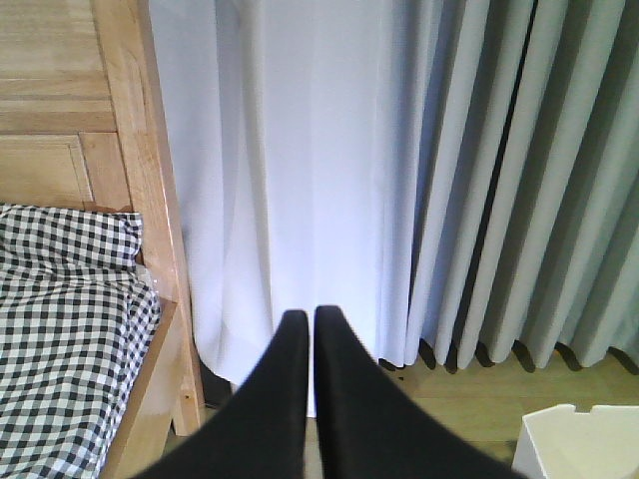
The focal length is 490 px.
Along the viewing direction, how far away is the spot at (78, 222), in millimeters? The depth is 854 mm.
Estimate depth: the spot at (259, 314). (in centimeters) Estimated at 103.3 cm.
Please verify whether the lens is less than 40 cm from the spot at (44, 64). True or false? False
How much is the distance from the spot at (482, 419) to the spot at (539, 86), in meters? approx 0.796 m
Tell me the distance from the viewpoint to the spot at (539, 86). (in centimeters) About 96.4 cm from the camera.
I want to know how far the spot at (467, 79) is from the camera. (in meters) The camera is 0.962 m from the spot at (467, 79).
